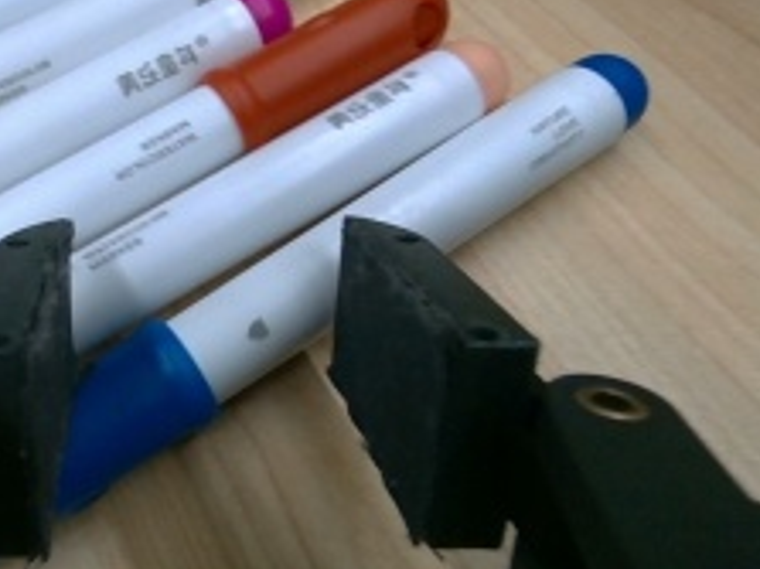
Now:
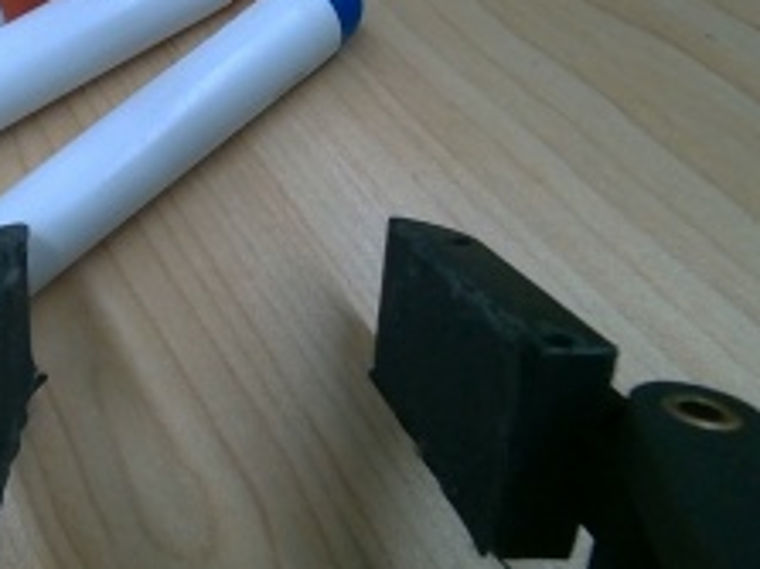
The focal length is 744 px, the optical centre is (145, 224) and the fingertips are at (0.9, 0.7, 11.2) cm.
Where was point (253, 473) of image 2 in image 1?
out of view
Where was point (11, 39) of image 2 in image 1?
[258, 171]
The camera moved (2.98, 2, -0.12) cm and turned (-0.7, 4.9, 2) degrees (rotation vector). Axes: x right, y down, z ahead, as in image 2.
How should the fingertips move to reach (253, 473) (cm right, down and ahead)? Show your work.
Match in image 1: out of view, so can't triangulate
Estimated depth ≈ 10.3 cm
Right of the camera = (x − centre x) × depth / focal length = (253 − 145) × 10.3 / 744 = 1.5 cm
Down from the camera = (y − centre y) × depth / focal length = (473 − 224) × 10.3 / 744 = 3.4 cm
Offset = (right, down, depth) − fingertips = (1.5, 3.4, 10.3) − (0.9, 0.7, 11.2) = (0.6, 2.7, -0.9) cm
Would closing now pinch that exact spot? no
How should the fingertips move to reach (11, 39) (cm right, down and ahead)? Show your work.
Match in image 1: (258, 171)
Lens distortion: small
Corrected for the turn = (258, 171) rotated by (0.7, -4.9, -2) degrees = (192, 160)
Shift in x = 192 − 11 = 181 px
Pixels from centre = 192 − 145 = 47 px
Depth = (focal length × move right − pixels from centre × move ahead) / shift = (744 × 2.98 − 47 × (-0.12)) / 181 = (2217.12 − (-5.64)) / 181 = 2222.76 / 181 = 12.3 cm
Right of the camera = (x − centre x) × depth / focal length = (11 − 145) × 12.3 / 744 = -2.2 cm
Down from the camera = (y − centre y) × depth / focal length = (39 − 224) × 12.3 / 744 = -3.1 cm
Offset = (right, down, depth) − fingertips = (-2.2, -3.1, 12.3) − (0.9, 0.7, 11.2) = (-3.1, -3.8, 1.1) cm
Would closing now pinch that exact spot? no
